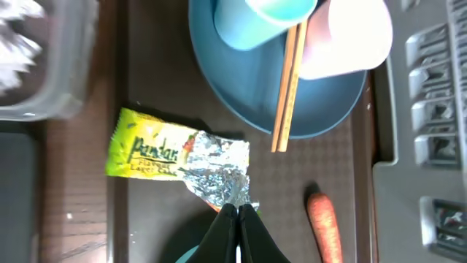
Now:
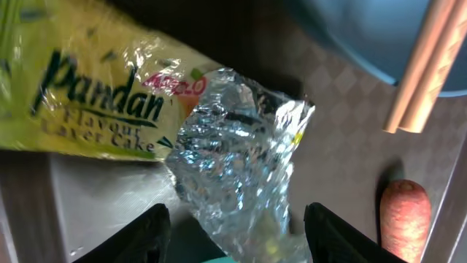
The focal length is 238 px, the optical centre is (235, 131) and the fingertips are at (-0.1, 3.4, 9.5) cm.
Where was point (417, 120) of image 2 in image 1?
[282, 144]
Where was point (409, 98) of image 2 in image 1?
[278, 135]
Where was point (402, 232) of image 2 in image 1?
[320, 223]
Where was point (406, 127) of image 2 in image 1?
[278, 148]
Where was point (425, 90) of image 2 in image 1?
[283, 128]
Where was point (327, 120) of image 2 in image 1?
[262, 158]
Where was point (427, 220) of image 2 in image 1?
[331, 212]
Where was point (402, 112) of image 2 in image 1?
[276, 141]
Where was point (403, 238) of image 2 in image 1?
[322, 228]
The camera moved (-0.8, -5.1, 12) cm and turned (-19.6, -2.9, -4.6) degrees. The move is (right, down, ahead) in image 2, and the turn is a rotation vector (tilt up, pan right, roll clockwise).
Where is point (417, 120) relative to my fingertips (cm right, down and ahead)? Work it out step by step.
Match in image 1: (282, 144)
Lens distortion: small
Without the rotation = (282, 144) rotated by (19.6, 2.9, 4.6) degrees = (299, 65)
Parallax in x = 299 - 417 = -118 px
Pixels from centre = 299 - 235 = 64 px
Depth = (focal length × move right - pixels from centre × move ahead) / parallax = (238 × (-0.8) - 64 × 12) / (-118) = (-190.4 - 768) / (-118) = -958.4 / (-118) = 8.1 cm
Right of the camera = (x - centre x) × depth / focal length = (417 - 235) × 8.1 / 238 = 6.2 cm
Down from the camera = (y - centre y) × depth / focal length = (120 - 131) × 8.1 / 238 = -0.4 cm
Offset = (right, down, depth) - fingertips = (6.2, -0.4, 8.1) - (-0.1, 3.4, 9.5) = (6.3, -3.8, -1.4) cm
Between the fingers? no
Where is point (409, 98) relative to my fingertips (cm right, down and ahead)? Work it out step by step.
Match in image 1: (278, 135)
Lens distortion: small
Without the rotation = (278, 135) rotated by (19.6, 2.9, 4.6) degrees = (296, 55)
Parallax in x = 296 - 409 = -113 px
Pixels from centre = 296 - 235 = 61 px
Depth = (focal length × move right - pixels from centre × move ahead) / parallax = (238 × (-0.8) - 61 × 12) / (-113) = (-190.4 - 732) / (-113) = -922.4 / (-113) = 8.2 cm
Right of the camera = (x - centre x) × depth / focal length = (409 - 235) × 8.2 / 238 = 6.0 cm
Down from the camera = (y - centre y) × depth / focal length = (98 - 131) × 8.2 / 238 = -1.1 cm
Offset = (right, down, depth) - fingertips = (6.0, -1.1, 8.2) - (-0.1, 3.4, 9.5) = (6.1, -4.5, -1.3) cm
Between the fingers? no
